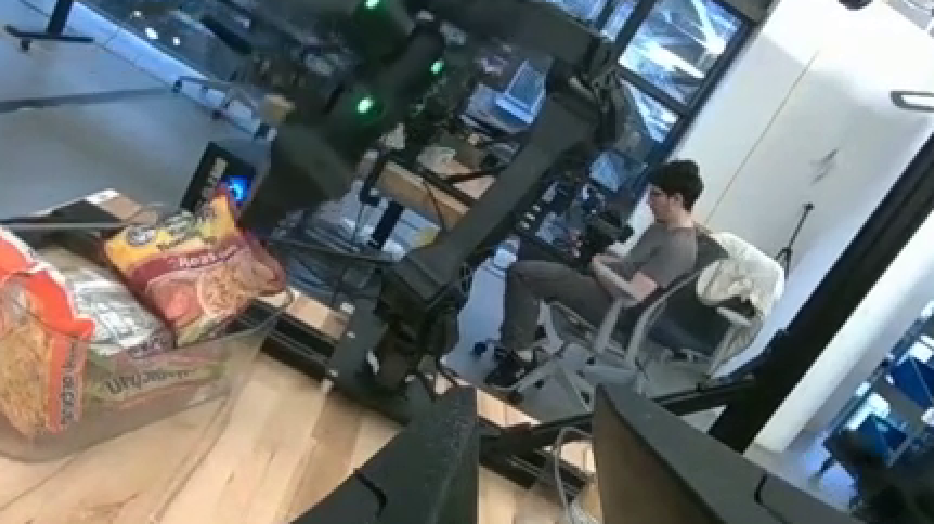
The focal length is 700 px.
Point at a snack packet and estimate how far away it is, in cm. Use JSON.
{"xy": [200, 267], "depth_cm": 55.1}
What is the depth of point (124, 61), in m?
4.736
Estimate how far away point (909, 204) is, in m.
0.687
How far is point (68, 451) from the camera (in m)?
0.483
